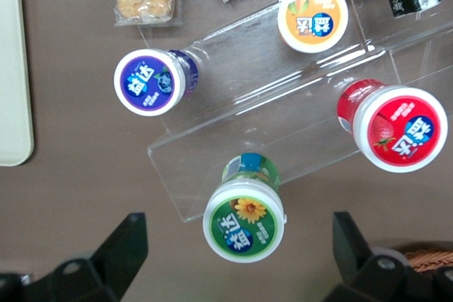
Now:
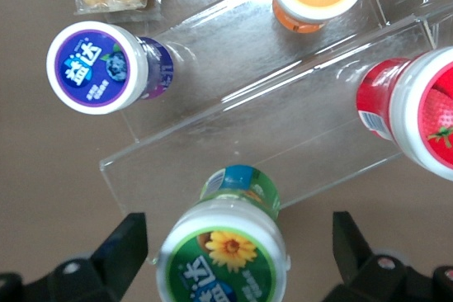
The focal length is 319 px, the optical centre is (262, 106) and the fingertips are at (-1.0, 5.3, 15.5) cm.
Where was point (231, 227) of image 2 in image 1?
[250, 196]
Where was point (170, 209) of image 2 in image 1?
[199, 184]
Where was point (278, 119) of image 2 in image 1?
[280, 119]
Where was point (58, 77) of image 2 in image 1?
[122, 89]
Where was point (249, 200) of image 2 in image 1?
[260, 178]
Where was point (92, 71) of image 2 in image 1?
[147, 85]
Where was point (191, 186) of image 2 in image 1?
[215, 167]
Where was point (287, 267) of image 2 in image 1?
[284, 221]
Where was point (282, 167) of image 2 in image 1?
[282, 154]
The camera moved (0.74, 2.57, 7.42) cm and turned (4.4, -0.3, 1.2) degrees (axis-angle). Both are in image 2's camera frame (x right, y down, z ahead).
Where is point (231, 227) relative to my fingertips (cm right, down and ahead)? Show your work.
Same point in image 1: (250, 196)
Lens distortion: small
Corrected for the turn = (250, 196) rotated by (-4.4, 0.3, -1.2) degrees = (254, 223)
Parallax in x = 254 − 231 = 23 px
Pixels from centre = 254 − 262 = -8 px
Depth = (focal length × move right − pixels from centre × move ahead) ÷ parallax = (319 × 0.74 − (-8) × 7.42) ÷ 23 = (236.06 − (-59.36)) ÷ 23 = 295.42 ÷ 23 = 12.8 cm
Right of the camera = (x − centre x) × depth ÷ focal length = (231 − 262) × 12.8 ÷ 319 = -1.2 cm
Down from the camera = (y − centre y) × depth ÷ focal length = (227 − 106) × 12.8 ÷ 319 = 4.9 cm
Offset = (right, down, depth) − fingertips = (-1.2, 4.9, 12.8) − (-1.0, 5.3, 15.5) = (-0.2, -0.4, -2.7) cm
Would the fingertips close on that exact spot? maybe
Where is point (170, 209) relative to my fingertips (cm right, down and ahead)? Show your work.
Same point in image 1: (199, 184)
Lens distortion: small
Corrected for the turn = (199, 184) rotated by (-4.4, 0.3, -1.2) degrees = (201, 212)
Parallax in x = 201 − 170 = 31 px
Pixels from centre = 201 − 262 = -61 px
Depth = (focal length × move right − pixels from centre × move ahead) ÷ parallax = (319 × 0.74 − (-61) × 7.42) ÷ 31 = (236.06 − (-452.62)) ÷ 31 = 688.68 ÷ 31 = 22.2 cm
Right of the camera ≈ -6.5 cm
Down from the camera ≈ 7.3 cm
Offset = (right, down, depth) − fingertips = (-6.5, 7.3, 22.2) − (-1.0, 5.3, 15.5) = (-5.5, 2.0, 6.7) cm
Would the fingertips close on that exact spot? no
